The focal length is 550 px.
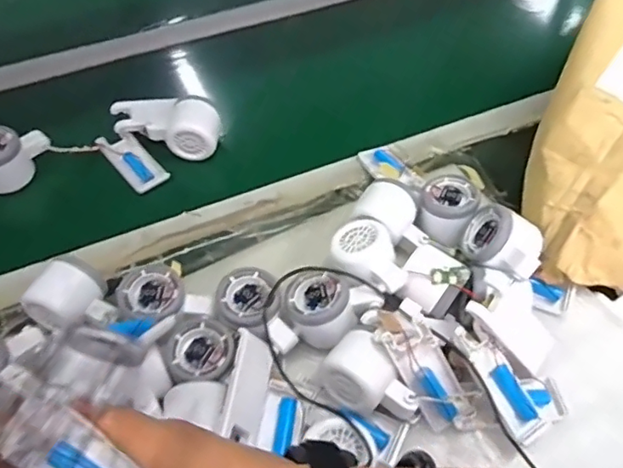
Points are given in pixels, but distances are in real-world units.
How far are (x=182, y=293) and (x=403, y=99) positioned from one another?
47.0 cm

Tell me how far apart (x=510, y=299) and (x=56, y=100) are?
0.640 meters

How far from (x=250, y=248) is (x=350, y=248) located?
0.403 feet

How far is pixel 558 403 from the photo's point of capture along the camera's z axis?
47.9 cm

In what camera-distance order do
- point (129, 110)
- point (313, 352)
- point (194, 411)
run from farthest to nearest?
point (129, 110)
point (313, 352)
point (194, 411)

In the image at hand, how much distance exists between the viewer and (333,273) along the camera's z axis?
504 mm

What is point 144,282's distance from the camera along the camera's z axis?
50.0cm

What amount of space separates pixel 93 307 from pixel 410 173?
0.351 metres

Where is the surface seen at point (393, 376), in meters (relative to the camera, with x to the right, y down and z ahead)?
(0.068, 0.119, 0.455)

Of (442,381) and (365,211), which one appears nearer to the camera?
(442,381)

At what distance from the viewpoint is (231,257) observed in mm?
576

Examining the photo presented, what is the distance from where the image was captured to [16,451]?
0.290 m

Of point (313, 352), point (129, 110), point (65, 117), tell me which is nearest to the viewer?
point (313, 352)

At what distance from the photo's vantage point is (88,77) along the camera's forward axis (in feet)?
2.546

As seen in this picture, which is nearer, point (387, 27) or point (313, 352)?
point (313, 352)

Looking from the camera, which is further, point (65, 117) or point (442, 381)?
point (65, 117)

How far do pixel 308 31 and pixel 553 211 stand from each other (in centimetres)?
44.7

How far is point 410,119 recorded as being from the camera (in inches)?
31.93

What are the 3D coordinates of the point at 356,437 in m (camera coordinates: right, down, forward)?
(0.034, 0.155, 0.414)

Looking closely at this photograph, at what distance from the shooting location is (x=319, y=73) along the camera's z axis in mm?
804

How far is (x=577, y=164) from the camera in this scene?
21.20 inches

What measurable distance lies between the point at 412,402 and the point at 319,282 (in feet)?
0.429

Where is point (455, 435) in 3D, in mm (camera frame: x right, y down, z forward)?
(123, 173, 467)
